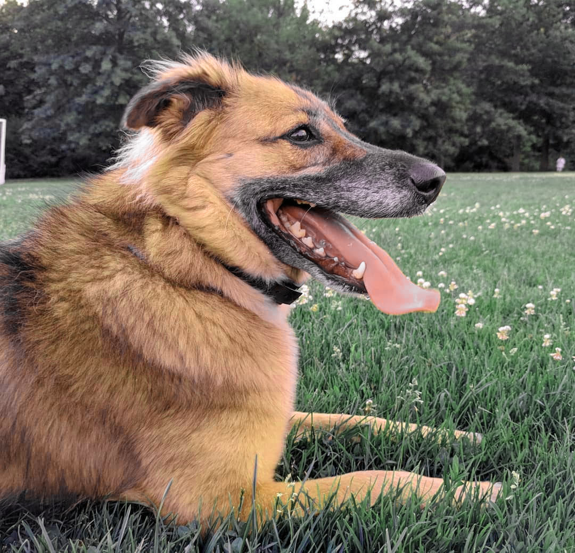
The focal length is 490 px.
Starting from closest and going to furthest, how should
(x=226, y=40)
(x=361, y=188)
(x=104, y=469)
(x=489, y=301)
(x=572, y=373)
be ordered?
(x=104, y=469)
(x=361, y=188)
(x=572, y=373)
(x=489, y=301)
(x=226, y=40)

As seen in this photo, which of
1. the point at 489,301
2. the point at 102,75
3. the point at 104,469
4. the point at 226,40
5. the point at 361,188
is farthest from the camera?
the point at 226,40

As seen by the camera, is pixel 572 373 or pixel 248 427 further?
pixel 572 373

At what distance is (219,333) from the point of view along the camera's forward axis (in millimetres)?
1985

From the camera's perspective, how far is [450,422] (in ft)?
7.72

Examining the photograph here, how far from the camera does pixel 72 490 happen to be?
1812mm

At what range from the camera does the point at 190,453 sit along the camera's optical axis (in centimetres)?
175

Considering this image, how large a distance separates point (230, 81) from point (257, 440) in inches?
64.3

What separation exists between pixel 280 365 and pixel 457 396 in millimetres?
1151

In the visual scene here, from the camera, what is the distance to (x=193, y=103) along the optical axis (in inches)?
87.0

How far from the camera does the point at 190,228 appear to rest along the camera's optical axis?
6.81 ft

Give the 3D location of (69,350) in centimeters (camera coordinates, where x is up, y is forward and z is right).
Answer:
(-27, 181, -80)

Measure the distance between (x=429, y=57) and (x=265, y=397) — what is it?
4197 cm

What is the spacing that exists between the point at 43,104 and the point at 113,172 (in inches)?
1441

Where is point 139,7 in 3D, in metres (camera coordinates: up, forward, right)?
(17.12, 31.30, -9.45)

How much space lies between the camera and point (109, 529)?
169 centimetres

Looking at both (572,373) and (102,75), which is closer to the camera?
(572,373)

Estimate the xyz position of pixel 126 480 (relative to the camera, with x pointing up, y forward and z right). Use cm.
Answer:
(-76, 182, -60)

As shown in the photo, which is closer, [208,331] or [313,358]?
[208,331]

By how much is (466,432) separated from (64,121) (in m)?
34.0

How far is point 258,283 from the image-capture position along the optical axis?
2.24 meters

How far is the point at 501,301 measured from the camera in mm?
4102

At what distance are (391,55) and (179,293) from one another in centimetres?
3935
